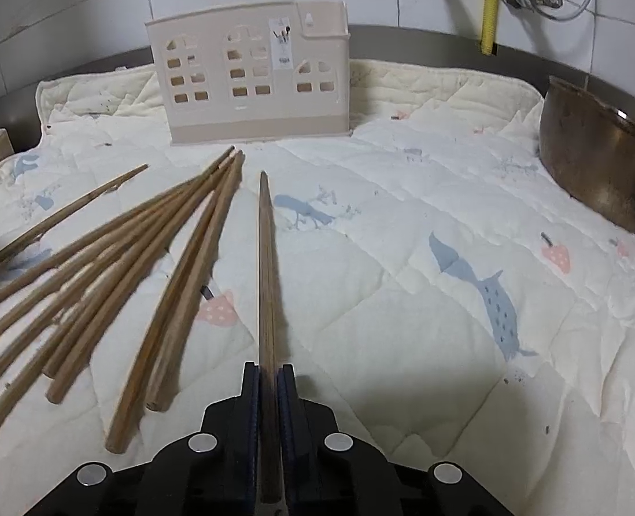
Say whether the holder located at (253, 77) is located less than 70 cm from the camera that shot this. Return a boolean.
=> True
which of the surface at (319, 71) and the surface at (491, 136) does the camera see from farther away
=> surface at (491, 136)
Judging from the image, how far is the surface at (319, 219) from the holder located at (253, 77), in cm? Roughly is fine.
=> 18
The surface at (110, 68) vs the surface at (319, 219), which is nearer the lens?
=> surface at (319, 219)
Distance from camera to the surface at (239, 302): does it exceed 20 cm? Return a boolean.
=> False
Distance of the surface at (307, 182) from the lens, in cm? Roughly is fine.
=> 27
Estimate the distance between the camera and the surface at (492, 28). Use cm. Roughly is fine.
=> 37
